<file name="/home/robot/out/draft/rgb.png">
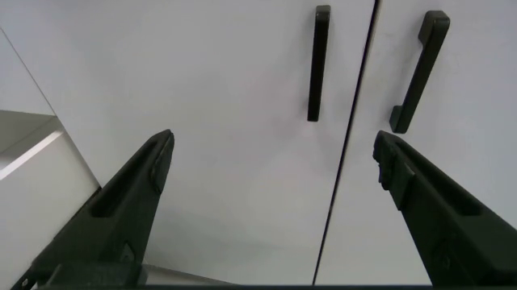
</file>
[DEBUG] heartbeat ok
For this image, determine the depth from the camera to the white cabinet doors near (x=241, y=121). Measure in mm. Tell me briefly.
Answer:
About 304 mm from the camera.
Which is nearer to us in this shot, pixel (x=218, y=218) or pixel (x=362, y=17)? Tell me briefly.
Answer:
That's pixel (x=362, y=17).
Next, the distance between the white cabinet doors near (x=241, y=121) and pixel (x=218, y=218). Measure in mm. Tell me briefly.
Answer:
About 214 mm.
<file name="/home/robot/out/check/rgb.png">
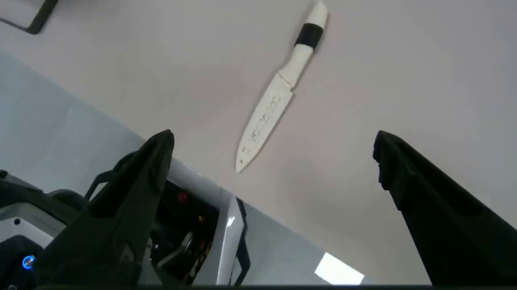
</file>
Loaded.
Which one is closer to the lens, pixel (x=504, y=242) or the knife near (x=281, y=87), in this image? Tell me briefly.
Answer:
That's pixel (x=504, y=242).
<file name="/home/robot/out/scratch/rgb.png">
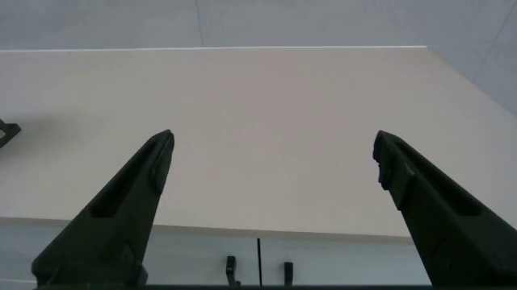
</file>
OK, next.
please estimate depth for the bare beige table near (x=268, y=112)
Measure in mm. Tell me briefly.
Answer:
496 mm.
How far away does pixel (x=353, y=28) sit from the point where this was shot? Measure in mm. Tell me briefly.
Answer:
I'd estimate 721 mm.
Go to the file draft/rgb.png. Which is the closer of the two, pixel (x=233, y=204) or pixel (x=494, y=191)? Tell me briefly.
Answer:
Pixel (x=494, y=191) is closer to the camera.
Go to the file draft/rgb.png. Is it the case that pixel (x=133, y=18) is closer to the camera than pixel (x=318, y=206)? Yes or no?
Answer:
yes
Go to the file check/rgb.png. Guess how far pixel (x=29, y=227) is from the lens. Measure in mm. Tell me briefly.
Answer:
It's about 297 mm away.
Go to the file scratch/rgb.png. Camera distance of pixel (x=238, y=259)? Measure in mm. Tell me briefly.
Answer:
388 mm from the camera.
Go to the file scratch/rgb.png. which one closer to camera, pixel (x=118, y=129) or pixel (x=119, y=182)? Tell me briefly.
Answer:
The closer one is pixel (x=119, y=182).
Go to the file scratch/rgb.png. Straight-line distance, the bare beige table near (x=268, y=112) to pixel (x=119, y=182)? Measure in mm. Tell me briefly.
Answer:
Roughly 422 mm.
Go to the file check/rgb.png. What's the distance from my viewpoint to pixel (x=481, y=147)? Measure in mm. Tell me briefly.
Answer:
Depth: 289 mm.
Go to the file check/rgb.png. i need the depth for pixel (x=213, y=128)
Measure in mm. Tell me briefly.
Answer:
It's roughly 309 mm from the lens.
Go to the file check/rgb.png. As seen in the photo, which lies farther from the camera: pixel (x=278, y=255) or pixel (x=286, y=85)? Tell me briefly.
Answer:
Pixel (x=278, y=255).
